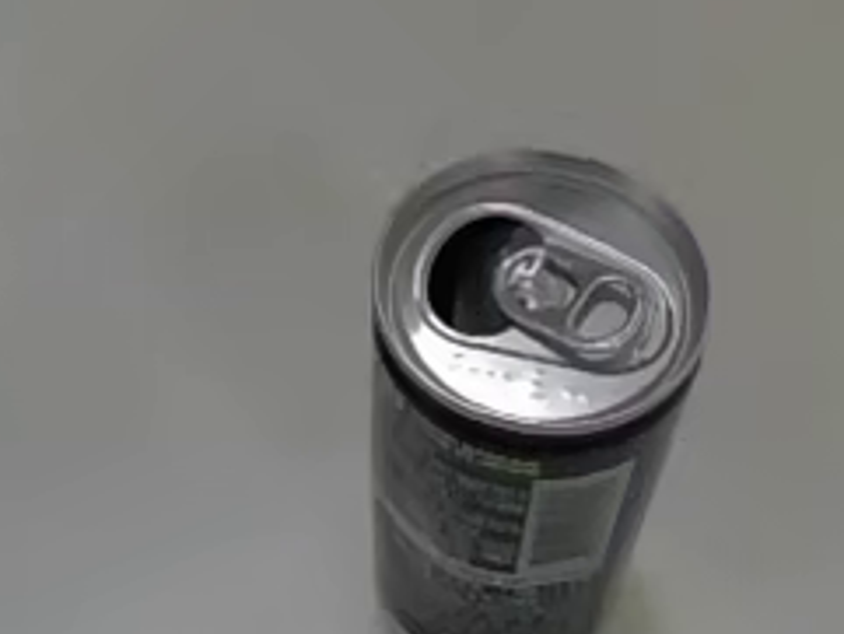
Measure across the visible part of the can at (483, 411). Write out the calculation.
Real size ≈ 4.7 cm
Edges: (376, 411), (677, 411)
Apparent size = 677 − 376 = 301 px
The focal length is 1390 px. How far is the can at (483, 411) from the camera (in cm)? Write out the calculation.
Distance = focal length × real size / apparent size = 1390 × 4.7 / 301 = 21.7 cm
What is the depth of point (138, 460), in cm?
29.9
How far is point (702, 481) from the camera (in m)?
0.300
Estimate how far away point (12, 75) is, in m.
0.366
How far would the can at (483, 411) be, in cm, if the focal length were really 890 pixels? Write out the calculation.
Distance = focal length × real size / apparent size = 890 × 4.7 / 301 = 13.9 cm
